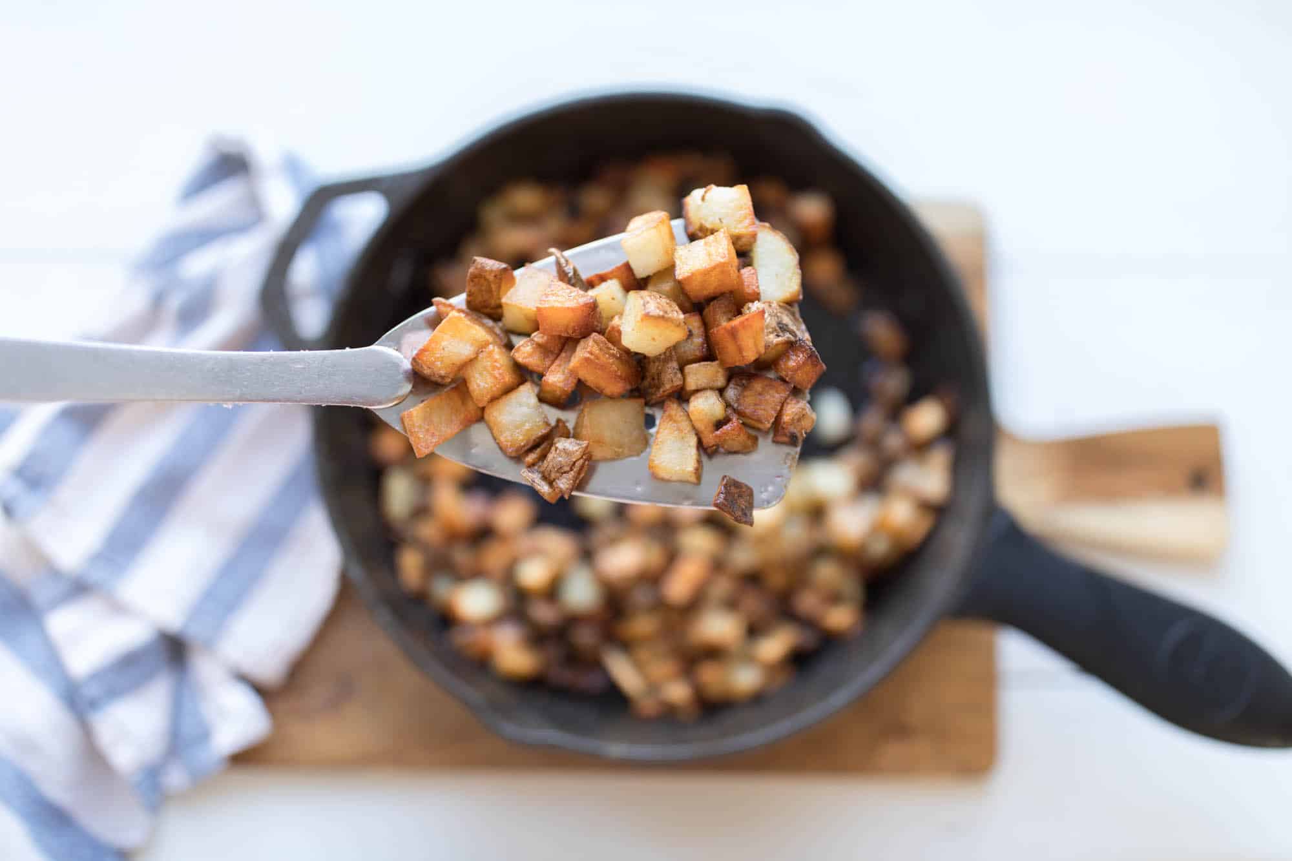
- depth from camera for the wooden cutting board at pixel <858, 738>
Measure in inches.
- 24.0 inches
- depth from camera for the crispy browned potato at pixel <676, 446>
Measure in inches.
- 17.5 inches
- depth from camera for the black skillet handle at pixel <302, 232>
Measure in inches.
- 22.0 inches
